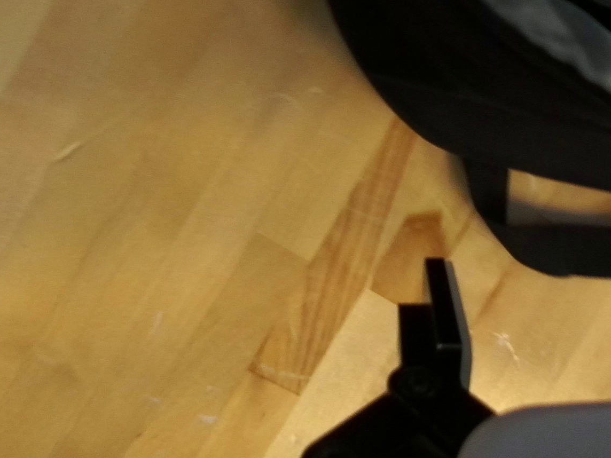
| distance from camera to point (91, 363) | 25.5 centimeters |
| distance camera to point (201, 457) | 26.4 centimeters |
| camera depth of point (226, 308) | 25.6 centimeters |
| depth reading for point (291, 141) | 24.8 centimeters |
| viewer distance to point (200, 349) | 25.7 centimeters |
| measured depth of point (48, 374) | 25.4 centimeters |
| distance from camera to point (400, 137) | 25.1 centimeters |
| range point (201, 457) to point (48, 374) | 7.5 centimeters |
